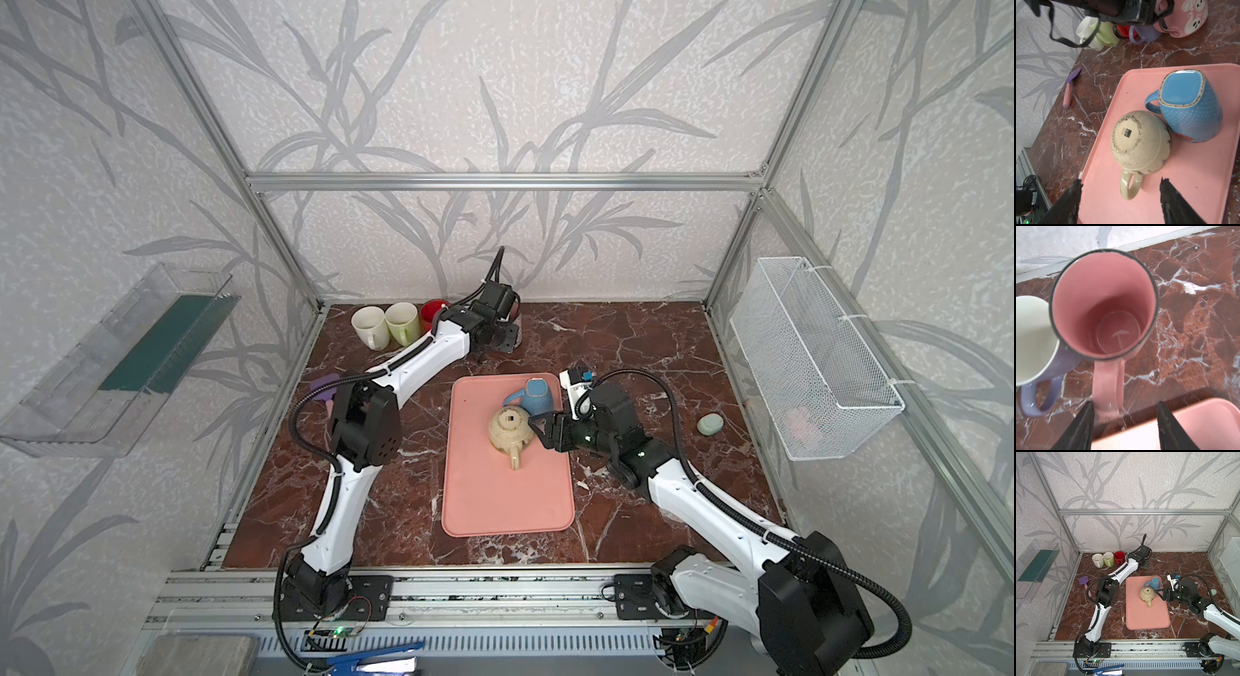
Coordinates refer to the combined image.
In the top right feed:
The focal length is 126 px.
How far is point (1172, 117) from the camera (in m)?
0.16
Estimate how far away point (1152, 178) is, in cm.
23.2
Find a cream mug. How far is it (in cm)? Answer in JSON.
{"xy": [1138, 143], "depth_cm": 17.7}
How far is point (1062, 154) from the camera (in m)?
0.43
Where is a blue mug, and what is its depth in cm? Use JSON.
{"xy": [1191, 116], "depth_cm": 14.9}
